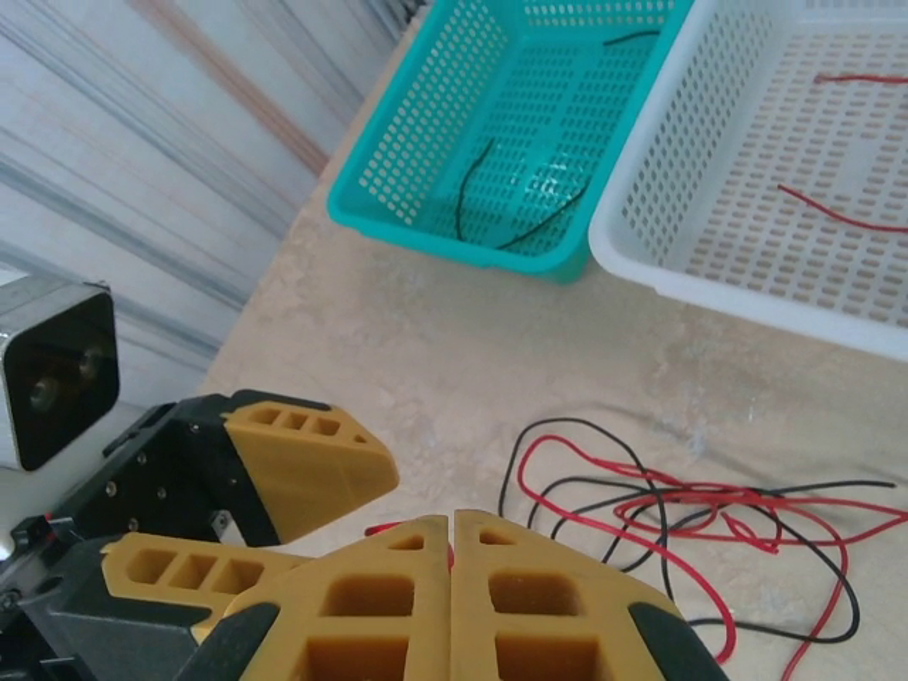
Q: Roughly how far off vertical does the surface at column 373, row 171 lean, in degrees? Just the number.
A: 10
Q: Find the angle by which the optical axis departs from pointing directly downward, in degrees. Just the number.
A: 34
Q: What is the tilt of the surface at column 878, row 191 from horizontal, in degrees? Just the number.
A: 1
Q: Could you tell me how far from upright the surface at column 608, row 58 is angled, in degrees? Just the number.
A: 89
